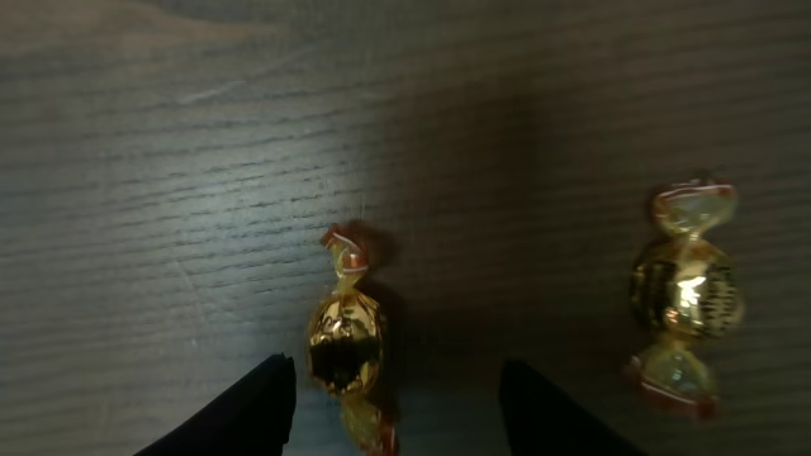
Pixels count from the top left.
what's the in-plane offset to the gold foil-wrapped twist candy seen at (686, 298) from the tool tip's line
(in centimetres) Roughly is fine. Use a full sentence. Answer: Relative to where the gripper currently aims, the gold foil-wrapped twist candy seen at (686, 298) lies 7 cm right and 1 cm up.
